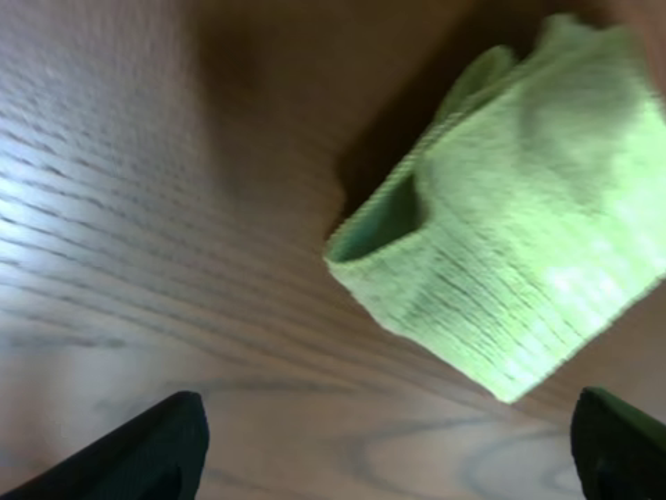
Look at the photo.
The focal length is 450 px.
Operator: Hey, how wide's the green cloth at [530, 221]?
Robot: approximately 11.5 cm
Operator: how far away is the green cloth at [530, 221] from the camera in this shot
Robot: approximately 16.8 cm
